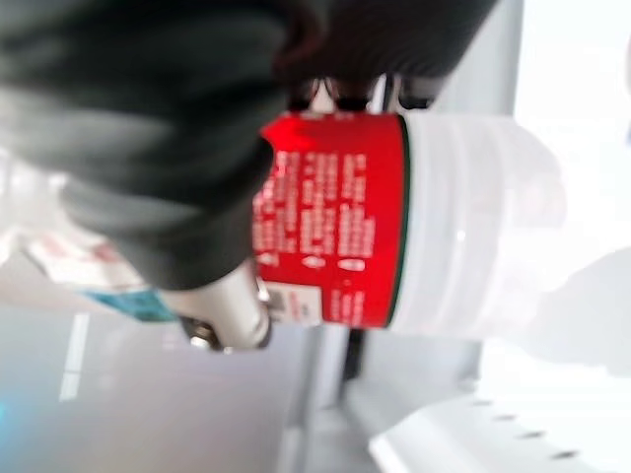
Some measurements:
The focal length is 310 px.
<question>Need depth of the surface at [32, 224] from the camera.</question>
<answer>Looks like 0.096 meters.</answer>
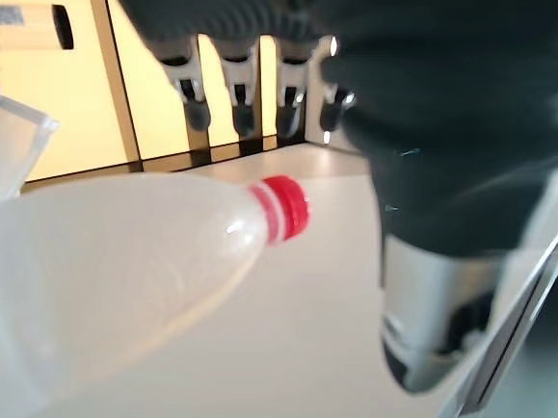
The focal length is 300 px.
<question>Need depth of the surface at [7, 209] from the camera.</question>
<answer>Looks like 0.082 meters.</answer>
